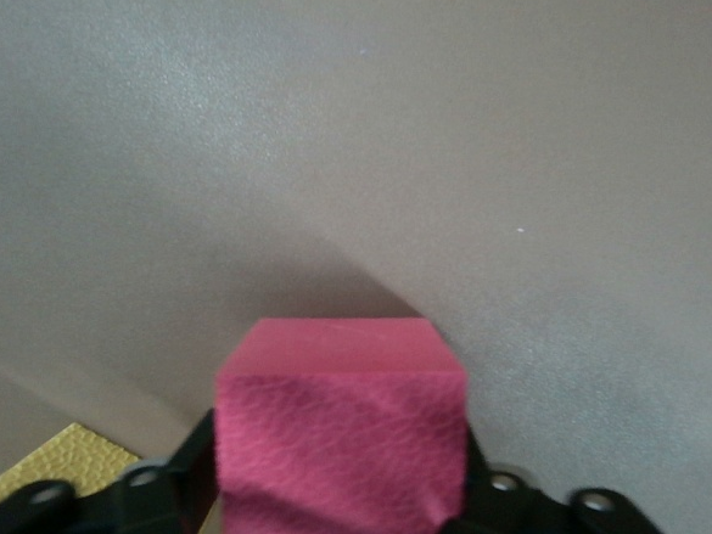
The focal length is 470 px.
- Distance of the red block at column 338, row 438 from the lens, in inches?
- approximately 4.2 inches
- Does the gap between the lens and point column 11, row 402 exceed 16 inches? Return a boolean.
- false
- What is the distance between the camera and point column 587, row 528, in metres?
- approximately 0.094 metres
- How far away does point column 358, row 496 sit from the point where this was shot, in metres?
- approximately 0.108 metres
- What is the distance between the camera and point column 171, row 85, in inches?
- approximately 6.4 inches
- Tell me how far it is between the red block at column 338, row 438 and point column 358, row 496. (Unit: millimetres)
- approximately 15 millimetres
